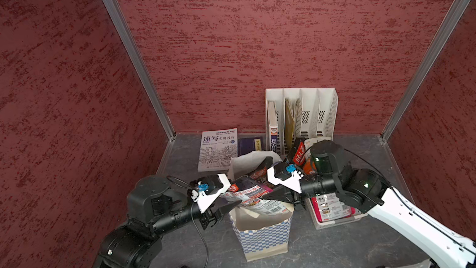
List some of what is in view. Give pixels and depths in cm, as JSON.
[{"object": "brown folders in organizer", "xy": [292, 115], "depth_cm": 98.6}]
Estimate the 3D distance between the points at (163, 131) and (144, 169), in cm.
27.4
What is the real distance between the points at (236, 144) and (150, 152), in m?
0.410
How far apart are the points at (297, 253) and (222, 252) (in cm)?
28.2
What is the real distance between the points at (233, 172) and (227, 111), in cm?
46.1
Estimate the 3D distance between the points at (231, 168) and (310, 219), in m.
0.390
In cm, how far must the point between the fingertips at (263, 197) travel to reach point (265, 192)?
2.3
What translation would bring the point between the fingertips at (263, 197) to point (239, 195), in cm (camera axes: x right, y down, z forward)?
-5.9, -0.9, -2.3
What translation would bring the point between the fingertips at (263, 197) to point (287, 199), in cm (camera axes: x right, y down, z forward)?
6.0, -0.1, -3.2
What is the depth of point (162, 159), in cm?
118.8
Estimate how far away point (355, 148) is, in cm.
118.2
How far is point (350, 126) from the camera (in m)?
1.231
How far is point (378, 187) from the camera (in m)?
0.459
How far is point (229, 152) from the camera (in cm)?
113.3
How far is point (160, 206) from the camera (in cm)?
40.5
